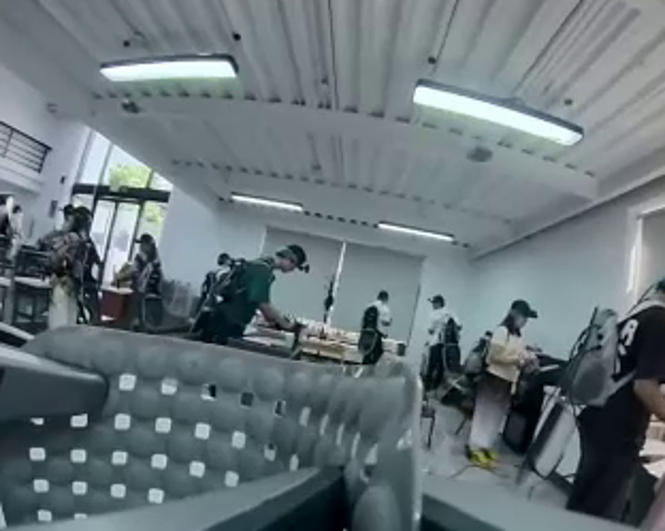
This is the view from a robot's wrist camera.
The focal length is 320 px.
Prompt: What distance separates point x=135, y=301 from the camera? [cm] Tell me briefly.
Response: 392 cm from the camera.

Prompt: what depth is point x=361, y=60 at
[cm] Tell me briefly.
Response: 226 cm, roughly.

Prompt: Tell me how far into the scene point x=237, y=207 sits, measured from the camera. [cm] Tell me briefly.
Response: That's 535 cm.

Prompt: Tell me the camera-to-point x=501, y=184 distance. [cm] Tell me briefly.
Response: It's 355 cm away.

